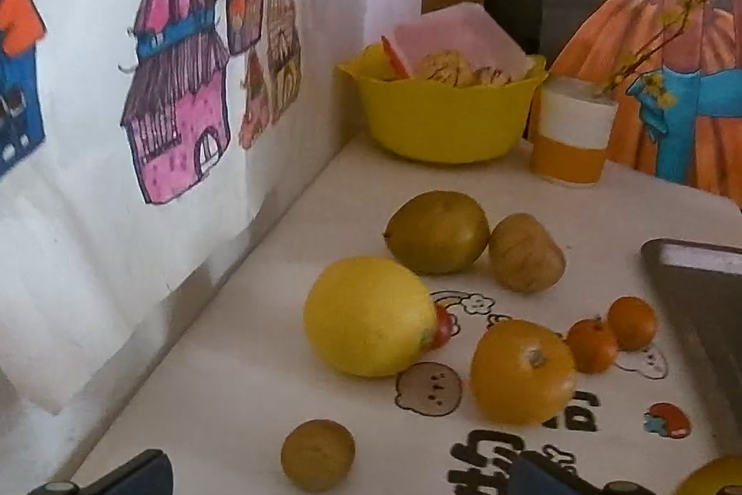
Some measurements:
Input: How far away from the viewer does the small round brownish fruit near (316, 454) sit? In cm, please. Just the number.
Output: 19.0
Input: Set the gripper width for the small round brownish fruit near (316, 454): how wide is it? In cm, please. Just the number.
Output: 2.8
